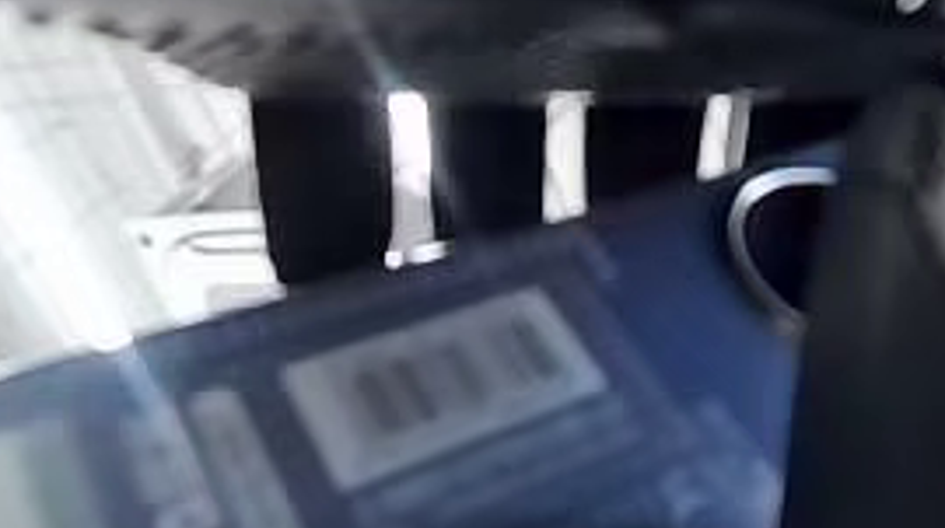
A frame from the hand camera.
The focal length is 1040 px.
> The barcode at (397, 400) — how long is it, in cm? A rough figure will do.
2 centimetres
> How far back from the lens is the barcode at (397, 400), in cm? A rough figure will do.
8 centimetres
